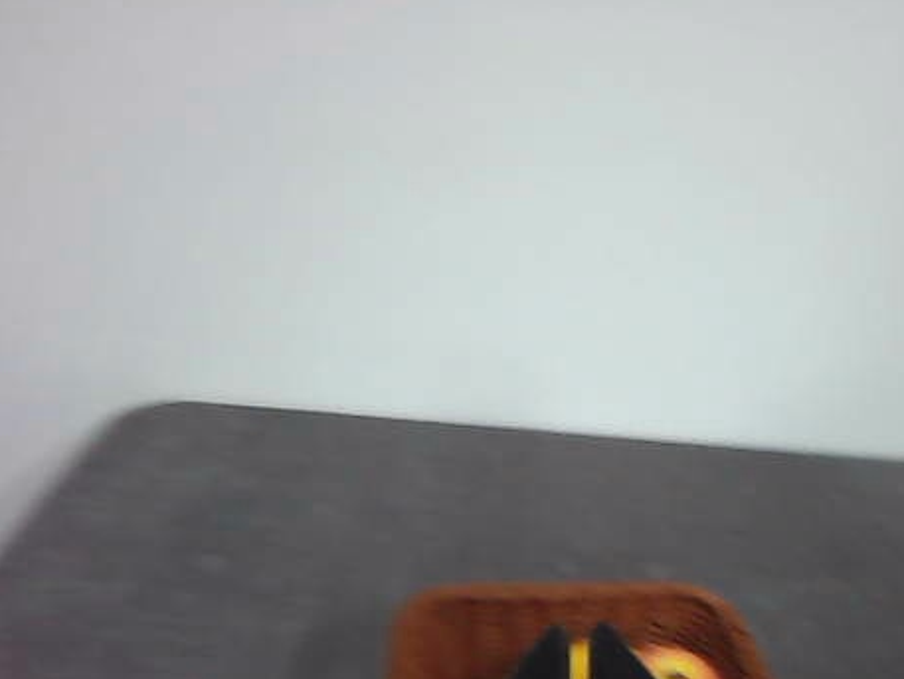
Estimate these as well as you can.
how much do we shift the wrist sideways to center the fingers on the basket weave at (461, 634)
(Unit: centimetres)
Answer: 6.8 cm to the left.
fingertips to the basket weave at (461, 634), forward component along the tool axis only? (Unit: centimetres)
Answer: About 32.8 cm.
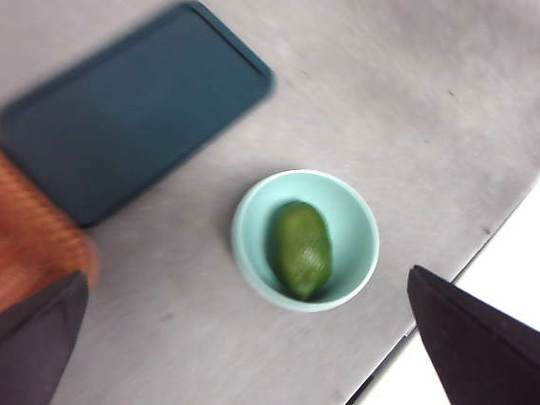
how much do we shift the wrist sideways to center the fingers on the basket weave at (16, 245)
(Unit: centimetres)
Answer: 20.5 cm to the left.
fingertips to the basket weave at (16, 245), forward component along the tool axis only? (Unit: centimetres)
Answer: About 23.2 cm.
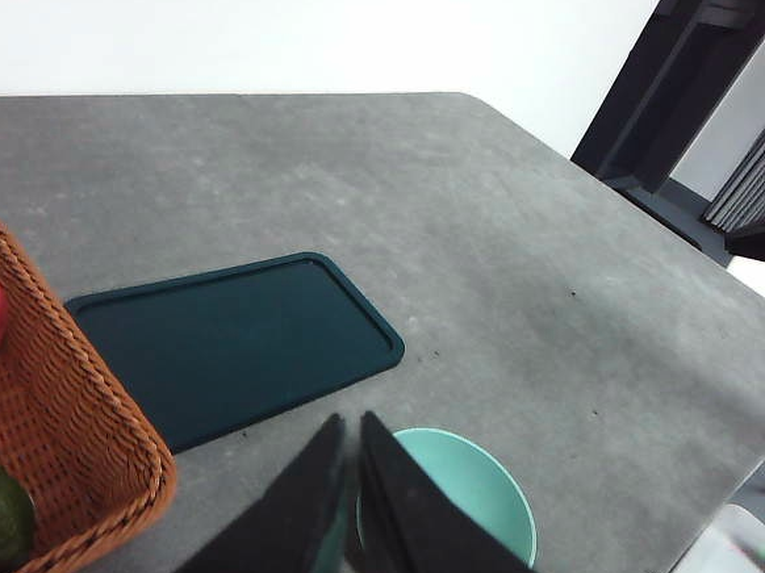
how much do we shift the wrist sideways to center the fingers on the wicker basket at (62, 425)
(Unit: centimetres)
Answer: 18.4 cm to the left.
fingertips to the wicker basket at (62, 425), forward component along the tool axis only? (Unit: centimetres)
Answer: About 21.8 cm.
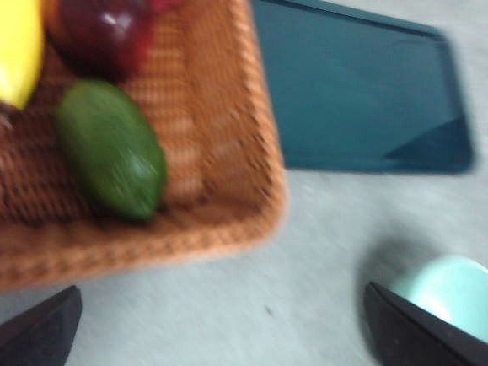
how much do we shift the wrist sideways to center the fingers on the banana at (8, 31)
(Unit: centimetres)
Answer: 12.3 cm to the left.
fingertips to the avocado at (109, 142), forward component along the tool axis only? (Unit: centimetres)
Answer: About 10.6 cm.
